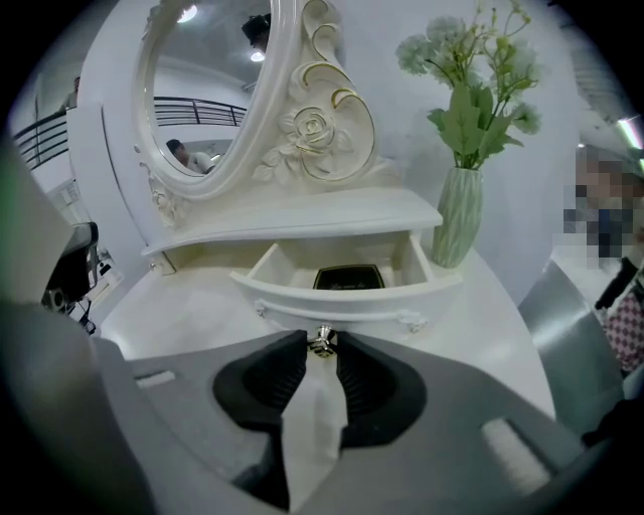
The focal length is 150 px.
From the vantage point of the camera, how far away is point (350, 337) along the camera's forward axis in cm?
9.5

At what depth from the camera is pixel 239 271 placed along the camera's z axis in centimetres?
27.0

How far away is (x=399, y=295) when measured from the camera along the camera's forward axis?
0.090 m

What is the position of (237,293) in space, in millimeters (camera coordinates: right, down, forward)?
(-137, 59, 220)

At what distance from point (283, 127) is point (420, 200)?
22.6 centimetres

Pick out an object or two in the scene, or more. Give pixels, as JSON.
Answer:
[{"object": "open drawer", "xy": [302, 301]}]

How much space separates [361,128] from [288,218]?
165 mm

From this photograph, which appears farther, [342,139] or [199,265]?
[199,265]

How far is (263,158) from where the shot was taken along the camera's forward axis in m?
0.228

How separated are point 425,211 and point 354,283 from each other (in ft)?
0.314

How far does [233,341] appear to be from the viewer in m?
0.151

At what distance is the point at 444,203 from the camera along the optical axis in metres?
0.144

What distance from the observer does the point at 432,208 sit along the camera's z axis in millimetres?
126

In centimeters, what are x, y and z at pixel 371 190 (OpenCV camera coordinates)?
(7.0, -9.6, 20.7)

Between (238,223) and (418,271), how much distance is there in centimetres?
22.4

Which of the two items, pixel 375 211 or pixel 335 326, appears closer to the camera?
pixel 335 326

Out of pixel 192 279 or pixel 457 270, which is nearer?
pixel 457 270

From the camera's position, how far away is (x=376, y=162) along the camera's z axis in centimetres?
19.7
